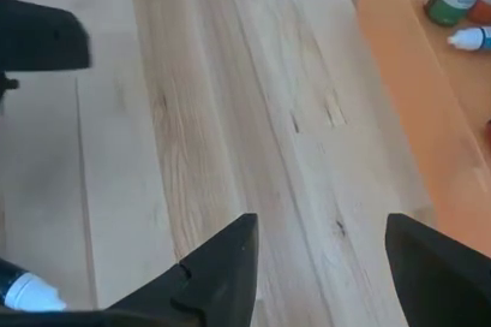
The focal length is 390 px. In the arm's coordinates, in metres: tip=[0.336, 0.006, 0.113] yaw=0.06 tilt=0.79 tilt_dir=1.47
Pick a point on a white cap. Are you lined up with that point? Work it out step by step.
White cap: at (33, 295)
Going straight down, the gripper lands at: (267, 284)
Error right in the picture ≈ -0.118 m
Error up in the picture ≈ -0.010 m
Picture right, in the arm's axes = (cos(yaw), sin(yaw)) = (cos(0.06), sin(0.06)) = (0.998, 0.060)
Picture up, in the arm's axes = (-sin(yaw), cos(yaw)) = (-0.060, 0.998)
Move = error right * picture right + error up * picture up = -0.118 * (0.998, 0.060) + (-0.010) * (-0.060, 0.998) = (-0.117, -0.017) m
New position = tip + move = (0.336, 0.006) + (-0.117, -0.017) = (0.219, -0.011) m
Length of the move = sqrt((-0.117)^2 + (-0.017)^2) = 0.118 m
Lined up (within 0.02 m)? 0.118 >= 0.02, so no
